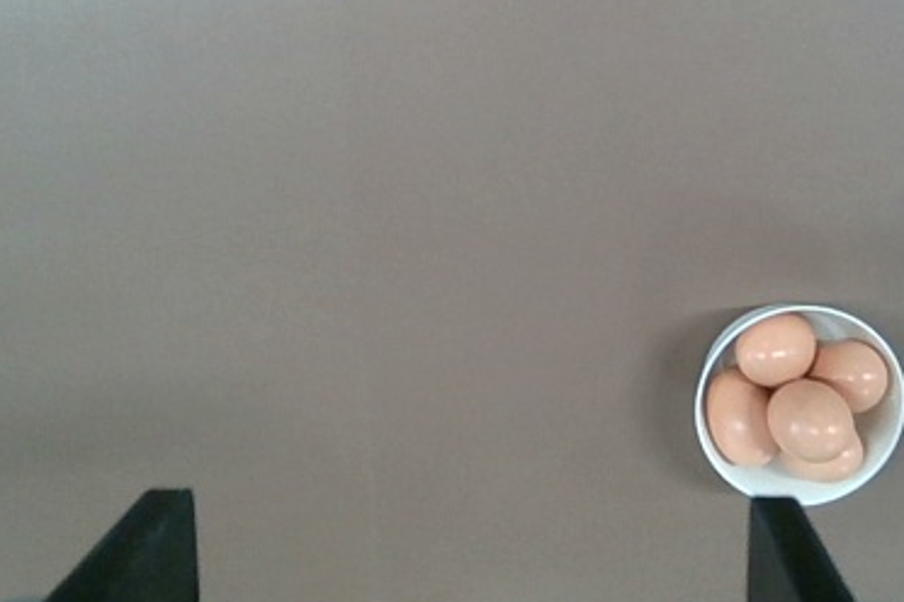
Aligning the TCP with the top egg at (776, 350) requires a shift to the right.
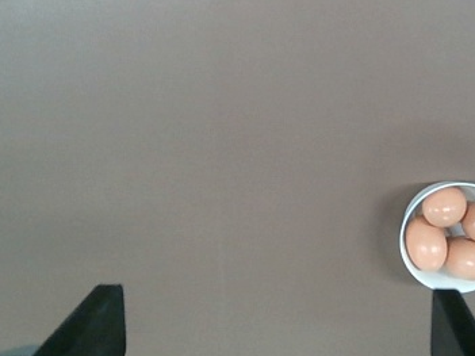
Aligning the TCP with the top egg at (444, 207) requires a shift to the right.
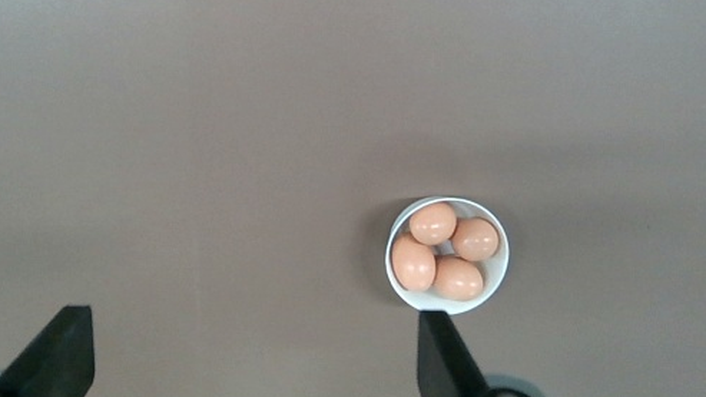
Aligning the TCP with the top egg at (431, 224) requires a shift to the right.
